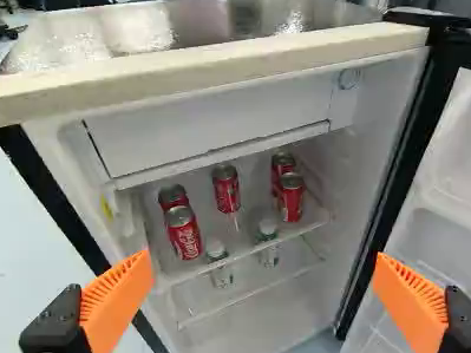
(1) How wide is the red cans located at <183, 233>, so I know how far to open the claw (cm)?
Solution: 5.7 cm
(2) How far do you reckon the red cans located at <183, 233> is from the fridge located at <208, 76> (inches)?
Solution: 13.1 in
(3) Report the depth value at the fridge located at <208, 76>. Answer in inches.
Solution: 9.8 in
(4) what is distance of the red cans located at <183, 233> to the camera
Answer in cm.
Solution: 51.5 cm
